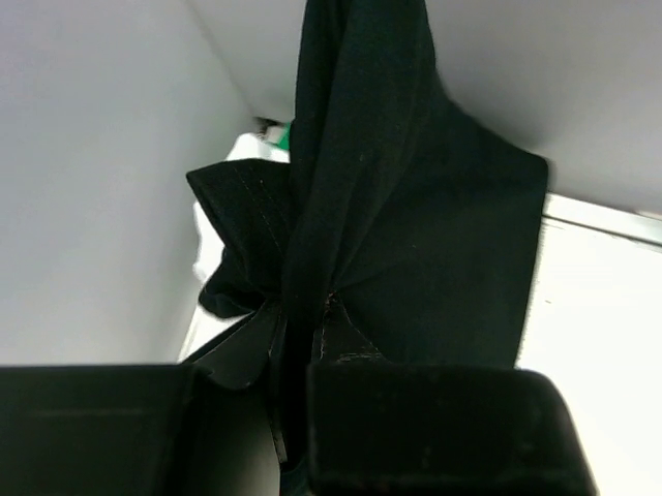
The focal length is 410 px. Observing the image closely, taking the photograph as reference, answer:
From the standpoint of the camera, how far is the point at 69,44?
201 millimetres

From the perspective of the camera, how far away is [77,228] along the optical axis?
238 mm

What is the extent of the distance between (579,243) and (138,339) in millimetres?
373

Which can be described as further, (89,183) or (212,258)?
(212,258)

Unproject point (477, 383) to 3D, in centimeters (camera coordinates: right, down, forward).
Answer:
(1.3, 1.1, 3.3)

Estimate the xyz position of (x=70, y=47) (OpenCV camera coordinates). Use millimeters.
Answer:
(-127, -103, 202)

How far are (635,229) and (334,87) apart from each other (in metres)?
0.34

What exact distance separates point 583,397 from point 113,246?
14.34 inches

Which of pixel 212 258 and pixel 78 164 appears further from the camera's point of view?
pixel 212 258

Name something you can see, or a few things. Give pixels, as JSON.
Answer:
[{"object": "white shirt", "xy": [207, 233]}, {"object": "black cloth", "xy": [414, 207]}]

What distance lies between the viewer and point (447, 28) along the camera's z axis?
0.22 meters

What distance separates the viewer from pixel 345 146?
0.12 metres

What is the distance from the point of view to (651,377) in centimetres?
30.7

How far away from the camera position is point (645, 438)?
11.75 inches

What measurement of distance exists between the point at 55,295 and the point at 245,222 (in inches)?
7.00

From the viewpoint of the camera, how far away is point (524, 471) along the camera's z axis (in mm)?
29

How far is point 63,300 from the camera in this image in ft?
0.80

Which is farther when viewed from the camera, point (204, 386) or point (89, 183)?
point (89, 183)
